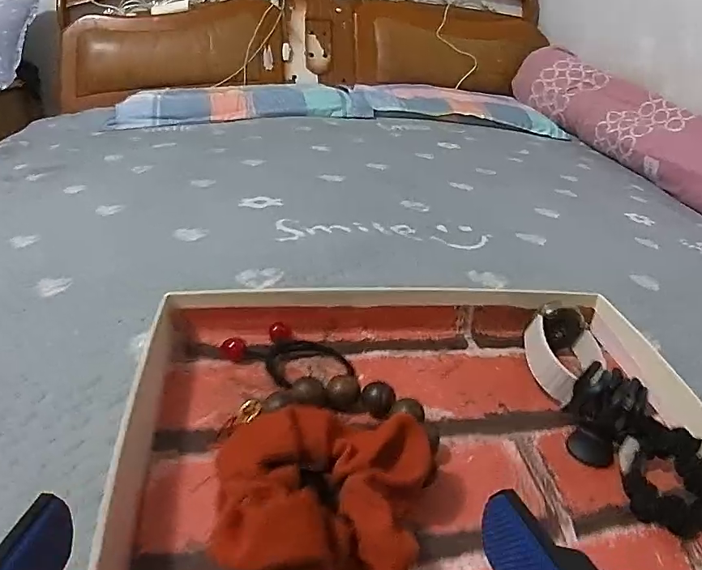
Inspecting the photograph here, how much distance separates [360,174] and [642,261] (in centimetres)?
42.9

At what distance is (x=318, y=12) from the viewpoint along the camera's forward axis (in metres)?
1.548

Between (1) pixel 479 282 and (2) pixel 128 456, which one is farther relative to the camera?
(1) pixel 479 282

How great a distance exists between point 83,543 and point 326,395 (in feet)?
0.481

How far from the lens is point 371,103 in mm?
1327

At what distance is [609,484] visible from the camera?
23.5 cm

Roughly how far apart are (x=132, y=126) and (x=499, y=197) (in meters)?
0.913

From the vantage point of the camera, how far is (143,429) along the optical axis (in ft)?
0.733

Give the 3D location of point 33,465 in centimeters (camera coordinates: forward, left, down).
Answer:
(21.1, 16.5, 9.1)

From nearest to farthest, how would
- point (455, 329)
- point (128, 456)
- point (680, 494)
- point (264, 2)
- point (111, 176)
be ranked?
point (128, 456)
point (680, 494)
point (455, 329)
point (111, 176)
point (264, 2)

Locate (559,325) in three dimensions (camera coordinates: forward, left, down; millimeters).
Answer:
(326, -145, 24)

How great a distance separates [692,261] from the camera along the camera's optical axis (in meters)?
0.576

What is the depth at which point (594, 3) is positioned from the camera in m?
1.378

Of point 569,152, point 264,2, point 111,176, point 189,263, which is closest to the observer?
point 189,263

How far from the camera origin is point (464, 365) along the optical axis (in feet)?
1.058

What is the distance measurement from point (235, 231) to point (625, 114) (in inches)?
46.09

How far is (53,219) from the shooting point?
54.8cm

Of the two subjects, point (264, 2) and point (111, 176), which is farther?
point (264, 2)

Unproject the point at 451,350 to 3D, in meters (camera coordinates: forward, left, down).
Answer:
(0.336, -0.069, 0.043)

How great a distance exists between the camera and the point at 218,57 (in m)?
1.489

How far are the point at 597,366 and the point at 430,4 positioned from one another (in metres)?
1.754

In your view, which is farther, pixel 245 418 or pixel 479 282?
pixel 479 282

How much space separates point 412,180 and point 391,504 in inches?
24.96
